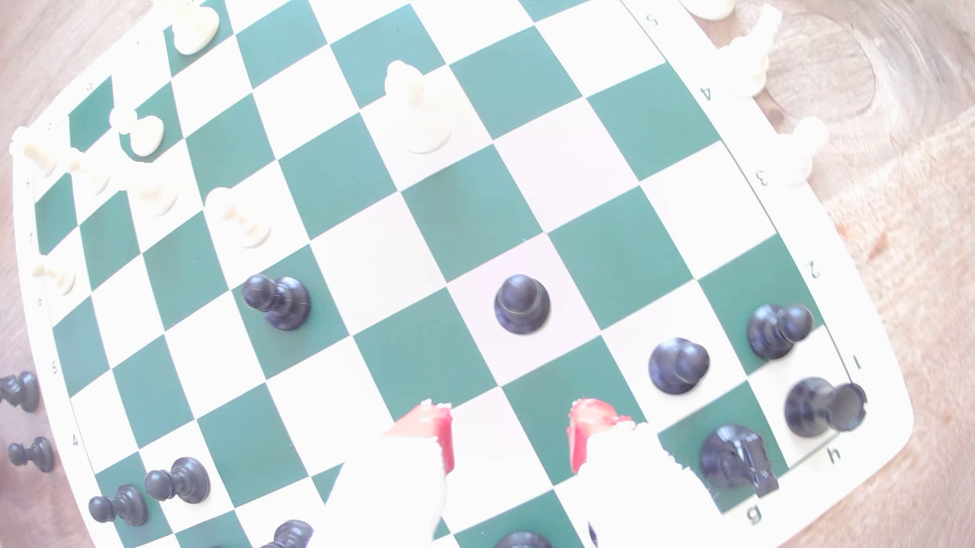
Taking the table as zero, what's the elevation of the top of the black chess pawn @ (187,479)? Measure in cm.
2.3 centimetres
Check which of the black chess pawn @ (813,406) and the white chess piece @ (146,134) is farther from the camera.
the white chess piece
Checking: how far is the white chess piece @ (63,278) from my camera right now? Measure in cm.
21.0 centimetres
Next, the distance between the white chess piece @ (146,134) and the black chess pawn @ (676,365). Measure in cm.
22.7 centimetres
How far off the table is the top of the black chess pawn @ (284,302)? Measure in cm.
3.0 centimetres
